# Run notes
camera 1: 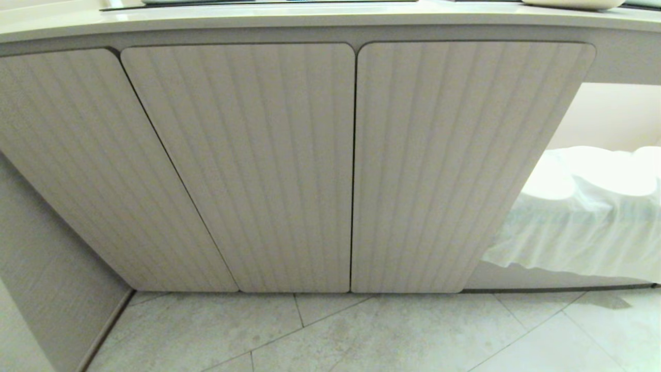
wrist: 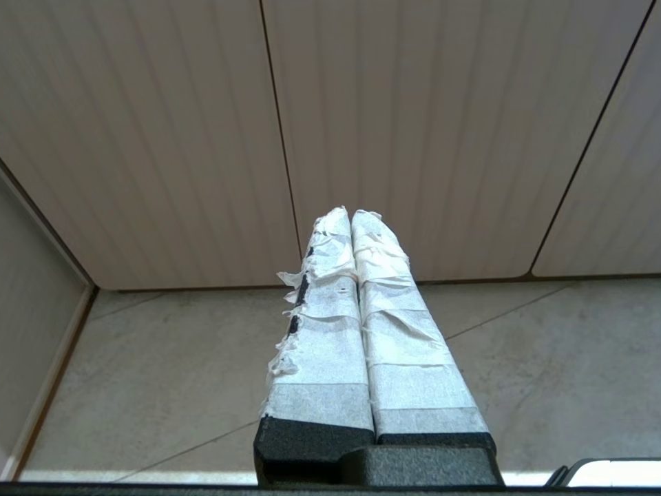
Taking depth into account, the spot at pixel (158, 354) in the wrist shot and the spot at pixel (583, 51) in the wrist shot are 81 cm apart.
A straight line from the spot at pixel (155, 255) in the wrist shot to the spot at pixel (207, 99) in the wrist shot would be 36 cm long.
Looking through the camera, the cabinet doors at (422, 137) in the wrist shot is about 61 cm away.
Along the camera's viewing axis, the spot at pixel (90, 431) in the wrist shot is 74 cm out.
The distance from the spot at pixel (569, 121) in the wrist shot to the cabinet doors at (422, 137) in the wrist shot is 19 cm.
